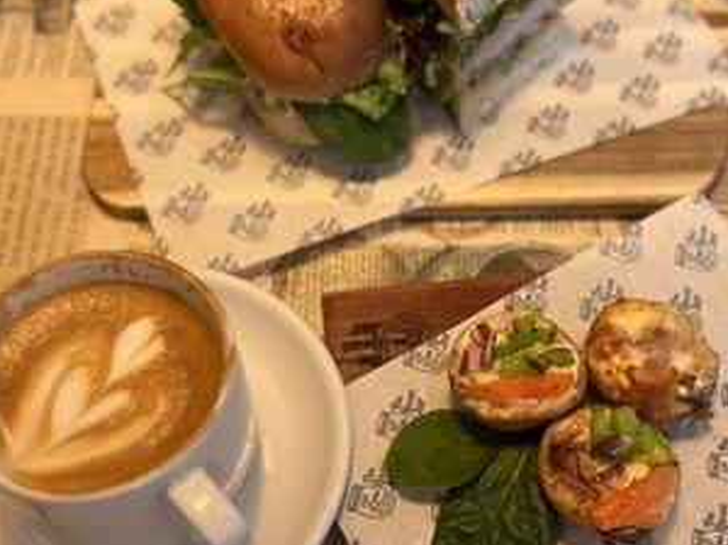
Query: Who's farther from the camera here, the printed parchment paper at column 334, row 195 or the white coffee cup at column 152, row 492?
Result: printed parchment paper
